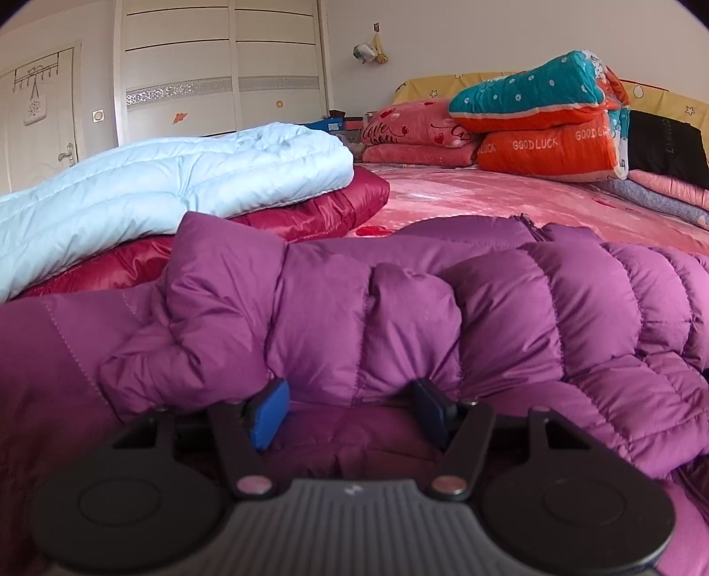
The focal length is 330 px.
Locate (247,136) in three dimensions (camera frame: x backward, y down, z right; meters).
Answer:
(-0.312, -0.191, -0.115)

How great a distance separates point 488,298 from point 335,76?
2648mm

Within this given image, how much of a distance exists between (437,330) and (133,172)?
241mm

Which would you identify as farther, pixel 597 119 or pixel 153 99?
pixel 153 99

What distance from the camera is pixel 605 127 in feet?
2.20

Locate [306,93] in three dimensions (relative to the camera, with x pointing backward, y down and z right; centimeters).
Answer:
(-210.7, -165.9, -34.9)

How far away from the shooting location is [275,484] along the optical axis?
2.37 inches

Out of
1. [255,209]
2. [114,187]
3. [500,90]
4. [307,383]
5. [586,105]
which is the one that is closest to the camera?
[307,383]

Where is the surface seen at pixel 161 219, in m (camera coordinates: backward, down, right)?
(-0.208, -0.068, -0.141)

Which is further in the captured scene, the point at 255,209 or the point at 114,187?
the point at 255,209

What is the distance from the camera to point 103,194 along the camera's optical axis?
0.577 feet

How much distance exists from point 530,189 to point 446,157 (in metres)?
0.54

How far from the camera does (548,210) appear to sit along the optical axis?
53.9 cm

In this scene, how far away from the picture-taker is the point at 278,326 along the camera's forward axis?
128 millimetres

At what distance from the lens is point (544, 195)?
2.263 feet

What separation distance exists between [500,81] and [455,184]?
59.0 cm

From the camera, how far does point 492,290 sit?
0.13 metres

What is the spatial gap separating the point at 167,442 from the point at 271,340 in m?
0.06

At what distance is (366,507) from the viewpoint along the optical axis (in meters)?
0.05

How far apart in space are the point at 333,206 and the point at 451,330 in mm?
216

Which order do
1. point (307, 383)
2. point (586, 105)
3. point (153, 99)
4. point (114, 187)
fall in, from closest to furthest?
point (307, 383) → point (114, 187) → point (586, 105) → point (153, 99)

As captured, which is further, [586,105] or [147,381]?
[586,105]

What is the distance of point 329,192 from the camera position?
311 mm
